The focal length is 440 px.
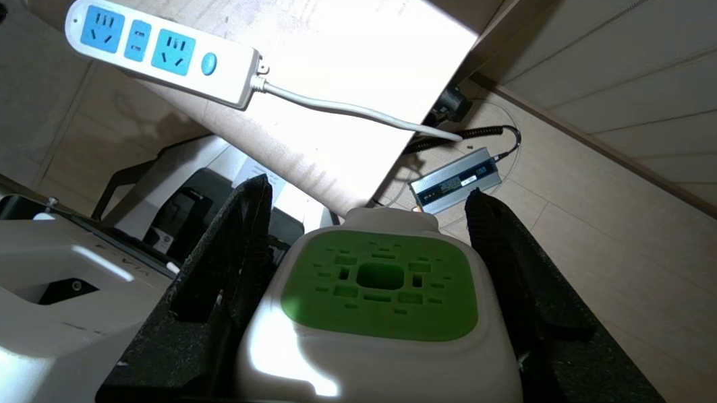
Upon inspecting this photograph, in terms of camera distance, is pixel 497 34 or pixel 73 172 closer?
pixel 497 34

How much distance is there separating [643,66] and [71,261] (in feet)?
2.670

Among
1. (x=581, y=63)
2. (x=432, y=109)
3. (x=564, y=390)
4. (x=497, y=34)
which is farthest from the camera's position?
(x=581, y=63)

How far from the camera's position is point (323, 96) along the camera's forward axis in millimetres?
403

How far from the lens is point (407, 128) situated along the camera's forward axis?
40.2cm

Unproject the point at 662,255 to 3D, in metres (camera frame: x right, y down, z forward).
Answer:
(0.759, 0.136, 1.123)

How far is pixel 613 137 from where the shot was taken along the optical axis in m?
1.003

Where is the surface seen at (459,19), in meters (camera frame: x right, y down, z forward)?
(0.090, -0.164, 0.401)

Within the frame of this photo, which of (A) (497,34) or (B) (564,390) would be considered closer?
(B) (564,390)

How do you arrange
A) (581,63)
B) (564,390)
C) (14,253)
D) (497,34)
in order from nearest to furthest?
(564,390) < (14,253) < (497,34) < (581,63)

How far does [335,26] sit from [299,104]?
0.077 m

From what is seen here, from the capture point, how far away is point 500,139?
112.9 cm

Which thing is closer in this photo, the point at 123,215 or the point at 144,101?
the point at 123,215

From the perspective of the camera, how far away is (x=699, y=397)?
1136 millimetres

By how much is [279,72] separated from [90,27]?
0.167 metres

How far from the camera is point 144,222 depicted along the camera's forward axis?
0.890 m

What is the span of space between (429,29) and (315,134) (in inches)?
5.52

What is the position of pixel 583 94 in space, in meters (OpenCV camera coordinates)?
(0.440, -0.211, 0.882)

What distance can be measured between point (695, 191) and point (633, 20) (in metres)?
0.610

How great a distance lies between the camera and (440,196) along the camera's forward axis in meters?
1.115

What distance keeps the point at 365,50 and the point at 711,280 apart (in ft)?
3.868

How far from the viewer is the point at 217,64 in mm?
378

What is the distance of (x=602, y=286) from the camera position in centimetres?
113.2
